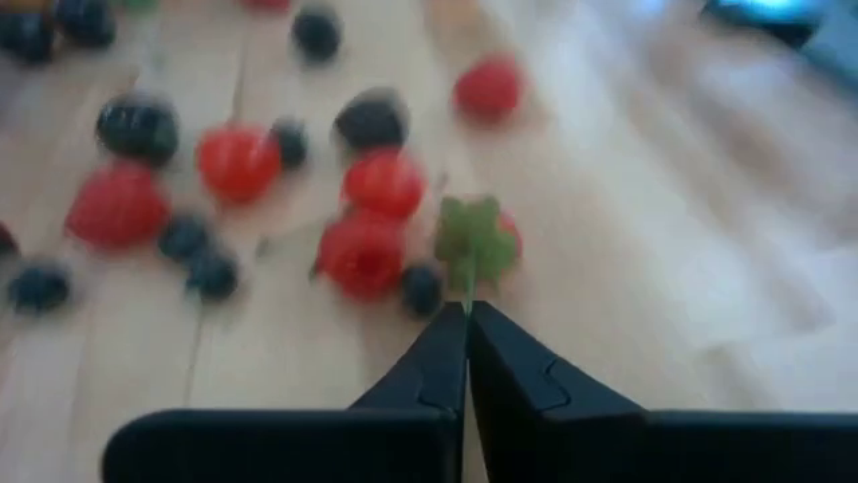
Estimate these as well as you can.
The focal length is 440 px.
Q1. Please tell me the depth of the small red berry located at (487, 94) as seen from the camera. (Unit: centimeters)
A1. 16.9cm.

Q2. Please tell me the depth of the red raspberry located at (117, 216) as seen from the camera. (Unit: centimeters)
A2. 12.1cm.

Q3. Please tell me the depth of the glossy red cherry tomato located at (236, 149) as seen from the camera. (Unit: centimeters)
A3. 13.4cm.

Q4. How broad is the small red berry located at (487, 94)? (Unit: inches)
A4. 1.1in.

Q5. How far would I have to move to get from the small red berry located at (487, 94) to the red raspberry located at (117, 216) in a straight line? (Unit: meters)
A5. 0.130m.

